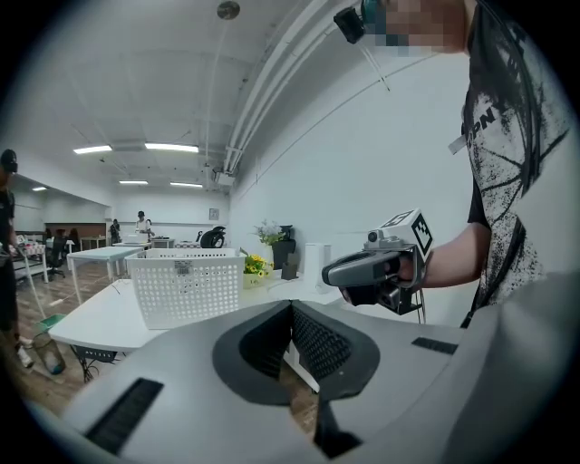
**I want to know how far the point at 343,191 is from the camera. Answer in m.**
0.951 metres

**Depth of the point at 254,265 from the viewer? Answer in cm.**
67.6 centimetres

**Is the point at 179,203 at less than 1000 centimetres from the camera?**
yep

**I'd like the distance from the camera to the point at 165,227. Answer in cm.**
481.1 centimetres

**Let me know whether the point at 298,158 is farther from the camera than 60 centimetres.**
yep

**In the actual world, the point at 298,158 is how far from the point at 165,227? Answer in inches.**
257.7 inches

